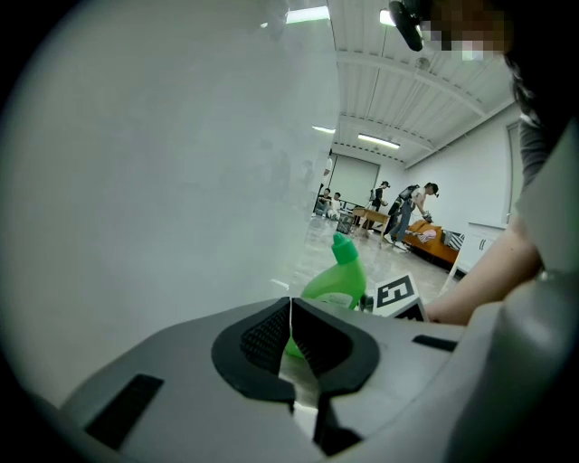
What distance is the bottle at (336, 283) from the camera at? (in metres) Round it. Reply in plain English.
The distance between the lens and the bottle at (336, 283) is 0.17 metres.
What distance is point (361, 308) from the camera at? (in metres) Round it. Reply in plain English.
The distance between the lens and point (361, 308) is 0.19 metres.
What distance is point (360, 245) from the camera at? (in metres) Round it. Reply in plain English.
The distance between the lens and point (360, 245) is 1.41 metres.
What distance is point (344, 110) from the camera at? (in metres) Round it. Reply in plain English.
The distance between the lens and point (344, 110) is 2.72 metres.
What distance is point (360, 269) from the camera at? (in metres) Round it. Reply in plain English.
The distance between the lens and point (360, 269) is 0.17 metres.
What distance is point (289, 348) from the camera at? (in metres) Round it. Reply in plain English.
The distance between the lens and point (289, 348) is 0.21 metres.
